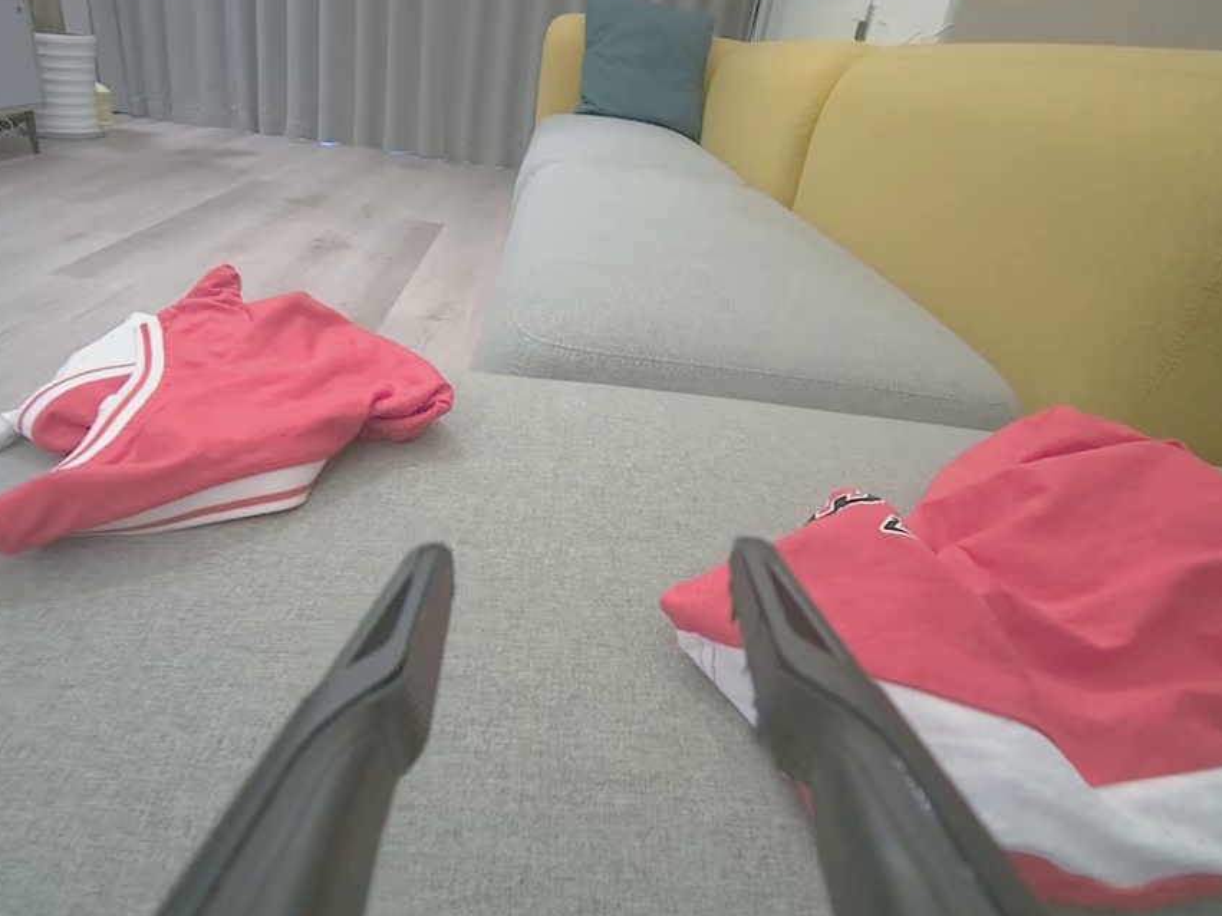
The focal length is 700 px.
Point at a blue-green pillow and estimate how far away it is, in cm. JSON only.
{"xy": [648, 38], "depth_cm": 244.0}
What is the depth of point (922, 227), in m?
1.018
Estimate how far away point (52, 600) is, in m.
0.251
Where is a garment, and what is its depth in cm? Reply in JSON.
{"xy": [259, 382], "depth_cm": 33.5}
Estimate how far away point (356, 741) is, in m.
0.072
